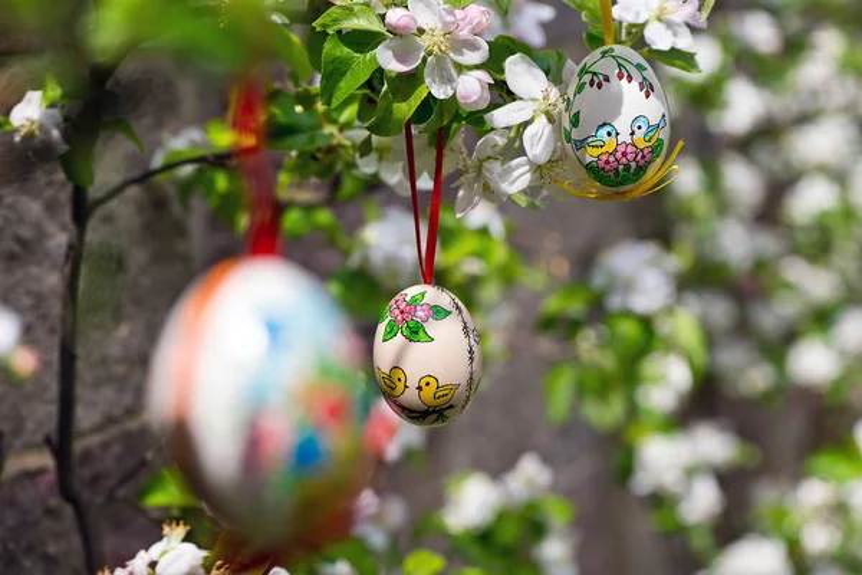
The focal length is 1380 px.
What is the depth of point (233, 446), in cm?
32.3
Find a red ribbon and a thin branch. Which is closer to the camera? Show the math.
Red ribbon: at (256, 167), depth: about 32.8 cm
Thin branch: at (153, 174), depth: about 45.3 cm
Comparison: 32.8 < 45.3
Closer to the camera: red ribbon
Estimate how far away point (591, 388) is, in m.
0.692
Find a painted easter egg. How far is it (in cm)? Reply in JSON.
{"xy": [265, 398], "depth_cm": 32.3}
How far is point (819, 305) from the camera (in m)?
1.044
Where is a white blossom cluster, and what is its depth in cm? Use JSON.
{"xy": [686, 469], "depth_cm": 80.9}
